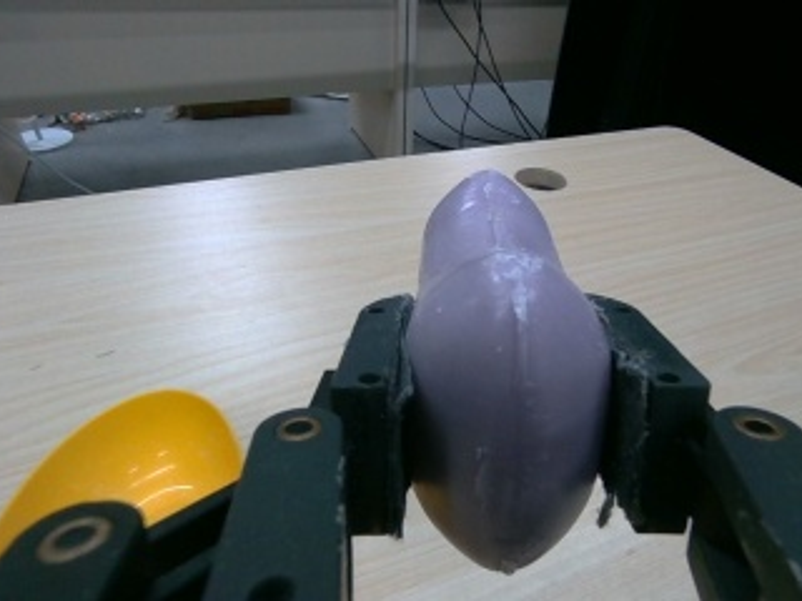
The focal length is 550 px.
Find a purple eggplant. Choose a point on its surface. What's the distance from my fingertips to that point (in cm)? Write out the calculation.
Where the fingertips would meet: at (497, 336), depth ≈ 11.4 cm
Purple eggplant: at (507, 346), depth ≈ 7.3 cm
Ahead = object depth - fingertip depth = 7.3 - 11.4 = -4.1 cm
Right of the fingertips ≈ -0.2 cm
Down from the fingertips ≈ -0.1 cm
Distance = sqrt(ahead^2 + right^2 + down^2) = sqrt((-4.1)^2 + (-0.2)^2 + (-0.1)^2) = 4.1 cm
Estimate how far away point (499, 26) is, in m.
1.98
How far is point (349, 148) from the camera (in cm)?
248.1
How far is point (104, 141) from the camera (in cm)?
237.0
